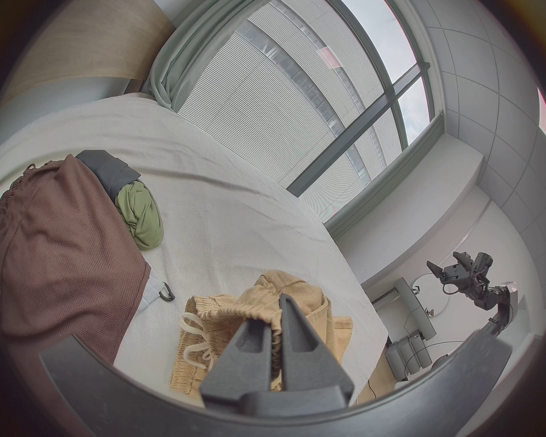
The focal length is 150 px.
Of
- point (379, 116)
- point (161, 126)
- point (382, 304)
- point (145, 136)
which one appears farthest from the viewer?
point (382, 304)

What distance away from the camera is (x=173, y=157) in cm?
42.9

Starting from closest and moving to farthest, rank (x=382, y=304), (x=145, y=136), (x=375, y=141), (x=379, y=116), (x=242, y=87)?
(x=145, y=136), (x=242, y=87), (x=379, y=116), (x=375, y=141), (x=382, y=304)

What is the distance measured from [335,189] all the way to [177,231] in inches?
67.64

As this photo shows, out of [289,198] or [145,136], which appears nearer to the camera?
[145,136]

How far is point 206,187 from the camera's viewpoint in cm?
46.3

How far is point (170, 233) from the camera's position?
26.7cm

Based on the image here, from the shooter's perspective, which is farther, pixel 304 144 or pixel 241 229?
pixel 304 144

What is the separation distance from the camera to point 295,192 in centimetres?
152.4

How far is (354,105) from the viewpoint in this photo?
111.5cm

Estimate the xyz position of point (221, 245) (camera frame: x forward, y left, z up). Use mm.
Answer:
(350, 126, -66)

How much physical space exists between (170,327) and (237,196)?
493mm

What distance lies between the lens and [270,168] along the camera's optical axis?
1377mm

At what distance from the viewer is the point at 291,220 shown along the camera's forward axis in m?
0.857

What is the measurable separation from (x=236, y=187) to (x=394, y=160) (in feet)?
6.762

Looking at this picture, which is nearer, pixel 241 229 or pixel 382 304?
pixel 241 229

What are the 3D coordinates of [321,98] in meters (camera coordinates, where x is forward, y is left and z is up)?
(1.022, -0.430, 1.043)

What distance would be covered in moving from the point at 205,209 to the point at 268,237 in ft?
0.807

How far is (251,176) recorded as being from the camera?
0.924 meters

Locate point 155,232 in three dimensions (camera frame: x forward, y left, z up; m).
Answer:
(0.224, 0.211, -0.024)

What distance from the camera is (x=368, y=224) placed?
1.899 m

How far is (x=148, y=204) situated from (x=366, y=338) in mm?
932

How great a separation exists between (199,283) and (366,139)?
1.845m
